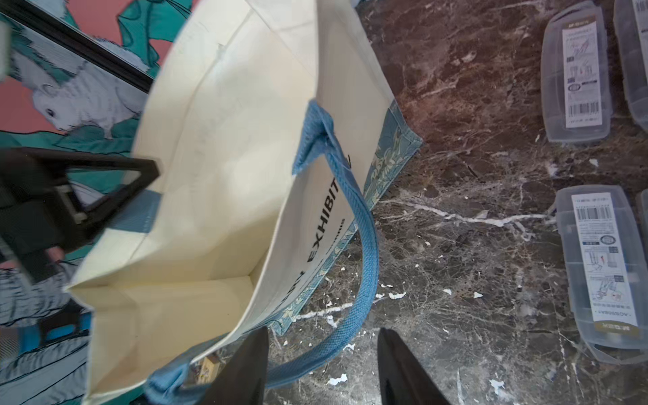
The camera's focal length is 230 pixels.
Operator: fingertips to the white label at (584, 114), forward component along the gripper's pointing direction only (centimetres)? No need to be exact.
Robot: 18 cm
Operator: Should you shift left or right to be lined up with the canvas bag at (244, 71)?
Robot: Left
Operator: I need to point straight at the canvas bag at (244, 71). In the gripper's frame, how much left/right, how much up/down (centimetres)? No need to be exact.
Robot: 7 cm left, 10 cm up
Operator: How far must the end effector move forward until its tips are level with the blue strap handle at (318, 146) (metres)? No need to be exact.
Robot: 0.04 m
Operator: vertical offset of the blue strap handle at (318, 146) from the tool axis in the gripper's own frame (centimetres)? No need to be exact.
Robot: 6 cm up
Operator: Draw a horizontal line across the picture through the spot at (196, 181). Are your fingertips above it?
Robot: No
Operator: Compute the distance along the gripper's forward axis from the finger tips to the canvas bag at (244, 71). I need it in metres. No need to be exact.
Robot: 0.18 m
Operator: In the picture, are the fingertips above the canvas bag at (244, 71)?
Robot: No
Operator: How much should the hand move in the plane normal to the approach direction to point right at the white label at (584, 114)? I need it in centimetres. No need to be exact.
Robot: 25 cm right, 7 cm up
